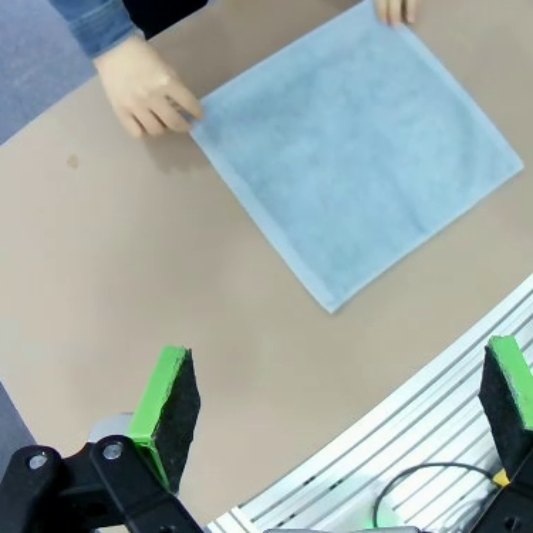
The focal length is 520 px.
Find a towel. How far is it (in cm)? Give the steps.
Location: (347, 141)
Edges: (281, 51), (425, 241)
Apparent span = sqrt((425 - 281)^2 + (241 - 51)^2) = 238 px
Physical span: about 33.6 cm
Distance = focal length * physical span / apparent span = 520 * 33.6 / 238 = 73.4 cm
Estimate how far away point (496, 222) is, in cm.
67.5
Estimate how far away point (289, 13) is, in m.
0.73
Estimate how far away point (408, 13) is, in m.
0.73
